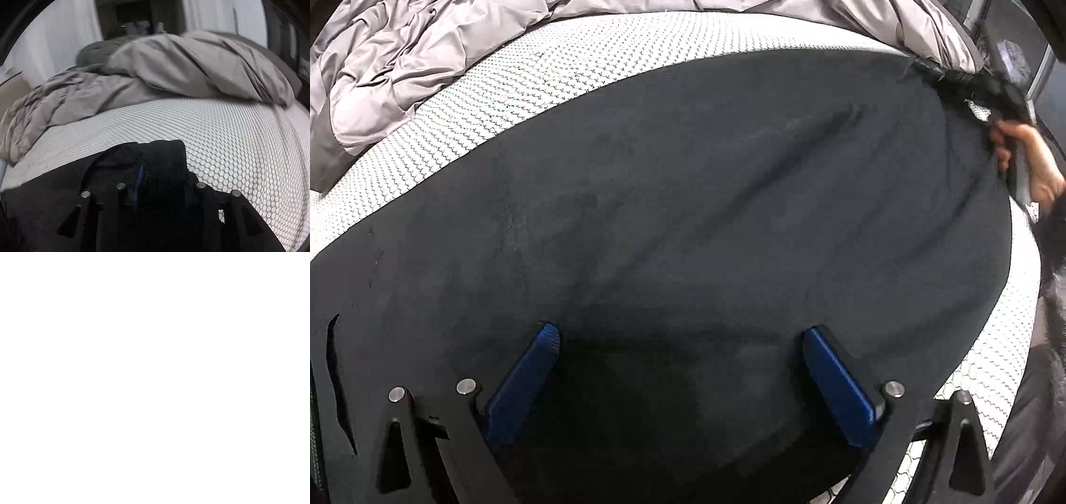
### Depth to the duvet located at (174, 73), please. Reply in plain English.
Seen from the camera, the duvet located at (174, 73) lies at a depth of 261 millimetres.

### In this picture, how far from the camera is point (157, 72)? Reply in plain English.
Point (157, 72) has a depth from the camera of 269 millimetres.

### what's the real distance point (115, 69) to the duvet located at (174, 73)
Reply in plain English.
Straight-line distance, point (115, 69) to the duvet located at (174, 73): 198 millimetres.

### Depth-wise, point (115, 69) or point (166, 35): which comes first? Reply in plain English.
The nearer to the camera, of point (115, 69) and point (166, 35), is point (166, 35).

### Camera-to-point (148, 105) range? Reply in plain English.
The z-distance from the camera to point (148, 105) is 299 millimetres.

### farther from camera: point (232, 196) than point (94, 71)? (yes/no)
No

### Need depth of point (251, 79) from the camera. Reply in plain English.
In this image, the depth of point (251, 79) is roughly 195 millimetres.

